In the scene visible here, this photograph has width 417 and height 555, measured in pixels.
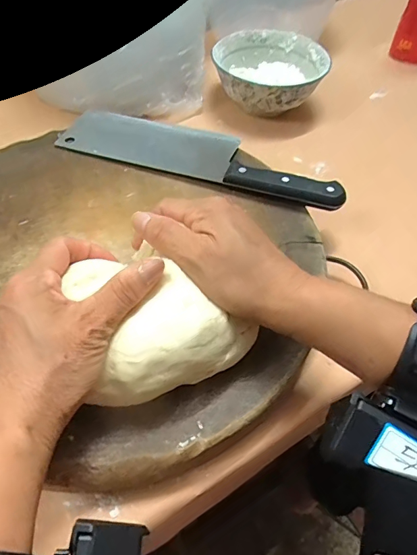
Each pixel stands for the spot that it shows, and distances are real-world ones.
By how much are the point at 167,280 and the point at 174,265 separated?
11 millimetres

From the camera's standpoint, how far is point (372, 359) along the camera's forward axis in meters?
0.232

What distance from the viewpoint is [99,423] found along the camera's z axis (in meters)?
0.260

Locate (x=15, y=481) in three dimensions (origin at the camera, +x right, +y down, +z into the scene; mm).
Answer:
(-85, 90, 182)

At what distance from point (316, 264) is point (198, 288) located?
0.143 meters

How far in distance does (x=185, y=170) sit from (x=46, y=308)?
23.8 centimetres

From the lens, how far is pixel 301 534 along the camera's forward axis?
847mm

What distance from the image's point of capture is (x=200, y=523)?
33.39 inches

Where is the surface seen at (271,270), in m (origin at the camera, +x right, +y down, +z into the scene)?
(0.038, -0.004, 0.248)

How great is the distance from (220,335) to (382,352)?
0.298 feet

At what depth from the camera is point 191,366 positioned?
24.0 cm

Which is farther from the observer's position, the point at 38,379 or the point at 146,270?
the point at 146,270

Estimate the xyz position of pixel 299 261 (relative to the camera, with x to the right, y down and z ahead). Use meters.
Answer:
(0.078, -0.013, 0.352)

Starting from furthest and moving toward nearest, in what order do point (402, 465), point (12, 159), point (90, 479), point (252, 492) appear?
point (252, 492) → point (12, 159) → point (90, 479) → point (402, 465)

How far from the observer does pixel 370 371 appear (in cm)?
23.8

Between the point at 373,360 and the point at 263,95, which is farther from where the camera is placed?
the point at 263,95

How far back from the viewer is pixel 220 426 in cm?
26.2

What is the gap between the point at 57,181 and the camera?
39.7cm

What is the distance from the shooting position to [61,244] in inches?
9.76

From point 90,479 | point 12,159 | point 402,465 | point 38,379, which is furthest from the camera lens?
point 12,159

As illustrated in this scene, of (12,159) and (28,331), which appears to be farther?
(12,159)

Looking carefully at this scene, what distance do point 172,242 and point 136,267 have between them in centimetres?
2.8

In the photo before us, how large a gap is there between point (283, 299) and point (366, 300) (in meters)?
0.047
